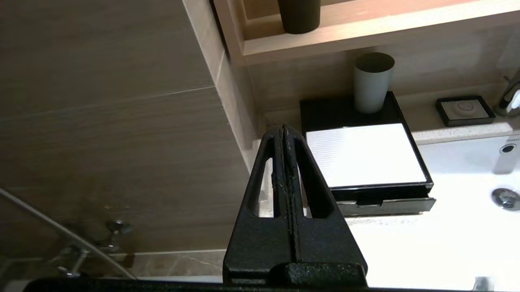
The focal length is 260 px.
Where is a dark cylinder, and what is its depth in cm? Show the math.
Location: (295, 20)
Opposite edges: (281, 17), (319, 17)
Apparent size = 319 - 281 = 38 px
Physical size ≈ 6.2 cm
Depth = focal length × physical size / apparent size = 260 × 6.2 / 38 = 42.4 cm
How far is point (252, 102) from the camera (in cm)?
62.4
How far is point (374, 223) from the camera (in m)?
0.497
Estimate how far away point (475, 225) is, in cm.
58.9
